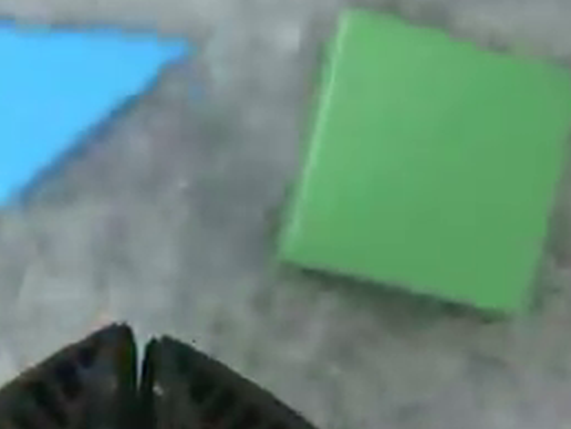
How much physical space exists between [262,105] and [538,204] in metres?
0.041

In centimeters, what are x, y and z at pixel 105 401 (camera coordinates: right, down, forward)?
(-2.1, 2.2, 11.4)

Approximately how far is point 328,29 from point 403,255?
0.035 meters

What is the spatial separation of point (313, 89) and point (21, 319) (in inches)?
2.12

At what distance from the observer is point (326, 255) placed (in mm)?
137

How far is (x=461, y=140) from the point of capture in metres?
0.140

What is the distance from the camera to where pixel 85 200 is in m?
0.142

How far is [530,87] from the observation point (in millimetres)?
142

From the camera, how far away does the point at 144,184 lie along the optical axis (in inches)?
5.63

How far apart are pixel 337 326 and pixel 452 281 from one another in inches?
0.73

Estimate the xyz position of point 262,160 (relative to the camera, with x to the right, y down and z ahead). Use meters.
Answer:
(-0.003, -0.008, 0.146)

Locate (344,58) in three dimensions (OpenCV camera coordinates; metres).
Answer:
(0.008, -0.021, 0.137)

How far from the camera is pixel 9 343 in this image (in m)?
0.140

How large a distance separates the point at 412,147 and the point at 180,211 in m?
0.034

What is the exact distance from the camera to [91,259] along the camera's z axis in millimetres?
142

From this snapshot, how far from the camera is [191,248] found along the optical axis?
144 millimetres

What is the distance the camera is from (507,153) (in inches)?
5.55

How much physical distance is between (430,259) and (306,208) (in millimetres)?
19
